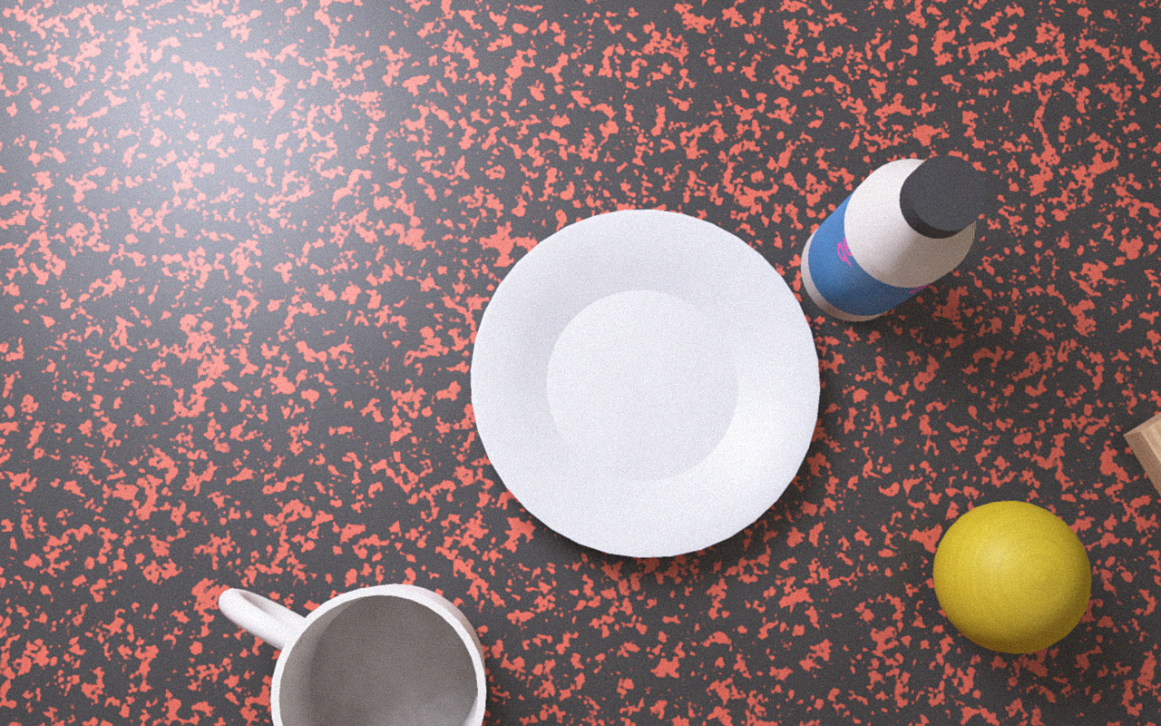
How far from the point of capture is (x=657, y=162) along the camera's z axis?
2.154ft

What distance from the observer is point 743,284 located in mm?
636

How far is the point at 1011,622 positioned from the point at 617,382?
0.202 m

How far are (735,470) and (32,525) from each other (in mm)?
317

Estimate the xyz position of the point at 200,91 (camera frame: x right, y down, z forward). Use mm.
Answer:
(-179, -128, 646)

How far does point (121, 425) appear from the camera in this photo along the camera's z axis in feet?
2.034

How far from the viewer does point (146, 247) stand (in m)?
0.633

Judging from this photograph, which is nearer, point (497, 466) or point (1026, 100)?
point (497, 466)

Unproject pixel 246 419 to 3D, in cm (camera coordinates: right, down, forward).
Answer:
(-15.3, 2.6, 62.4)

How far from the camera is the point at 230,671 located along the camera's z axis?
608mm

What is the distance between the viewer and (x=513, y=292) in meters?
0.624

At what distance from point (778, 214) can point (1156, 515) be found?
22.9 centimetres

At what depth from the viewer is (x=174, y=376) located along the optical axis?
0.625 meters

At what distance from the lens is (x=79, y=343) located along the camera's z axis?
62.4 cm

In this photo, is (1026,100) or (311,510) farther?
(1026,100)

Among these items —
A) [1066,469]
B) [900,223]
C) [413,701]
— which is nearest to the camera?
[900,223]

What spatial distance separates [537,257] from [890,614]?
23.2 cm
